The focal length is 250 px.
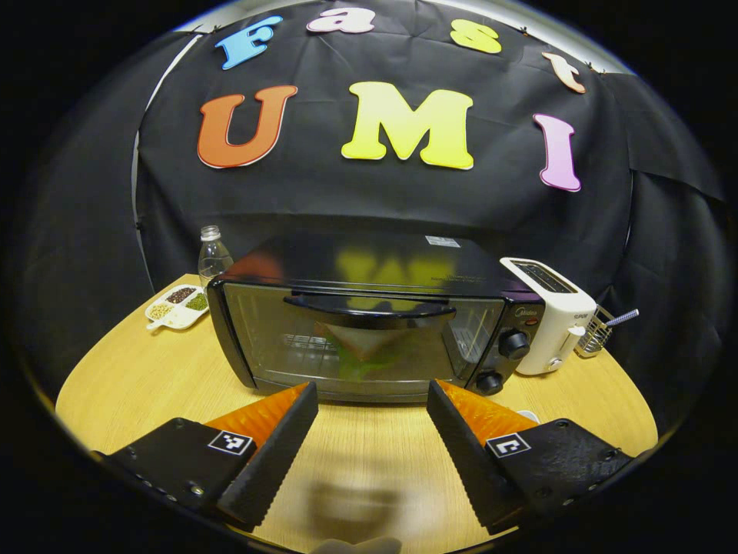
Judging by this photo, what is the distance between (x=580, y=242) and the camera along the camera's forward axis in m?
0.55

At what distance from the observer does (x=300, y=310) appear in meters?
0.19

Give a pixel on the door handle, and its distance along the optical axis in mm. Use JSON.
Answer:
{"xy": [373, 315], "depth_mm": 176}

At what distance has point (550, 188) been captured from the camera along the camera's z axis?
1.668 ft

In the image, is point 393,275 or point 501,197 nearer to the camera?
point 393,275

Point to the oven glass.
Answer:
(359, 358)

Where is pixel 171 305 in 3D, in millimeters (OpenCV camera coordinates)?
(-412, 64, 385)

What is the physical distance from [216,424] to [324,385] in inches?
7.22

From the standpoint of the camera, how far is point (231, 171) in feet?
1.66

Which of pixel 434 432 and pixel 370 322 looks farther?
pixel 434 432

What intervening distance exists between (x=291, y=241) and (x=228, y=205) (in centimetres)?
38.6

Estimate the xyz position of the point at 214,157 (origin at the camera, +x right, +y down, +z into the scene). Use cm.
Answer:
(-41.8, -36.5, 48.5)

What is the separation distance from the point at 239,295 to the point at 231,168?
1.689 feet

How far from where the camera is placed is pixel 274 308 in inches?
7.93

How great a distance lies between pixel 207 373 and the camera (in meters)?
0.28

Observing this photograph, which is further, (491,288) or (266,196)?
(266,196)

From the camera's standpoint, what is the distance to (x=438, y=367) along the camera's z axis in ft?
0.76

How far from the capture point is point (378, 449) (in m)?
0.21

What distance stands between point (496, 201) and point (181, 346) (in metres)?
0.77
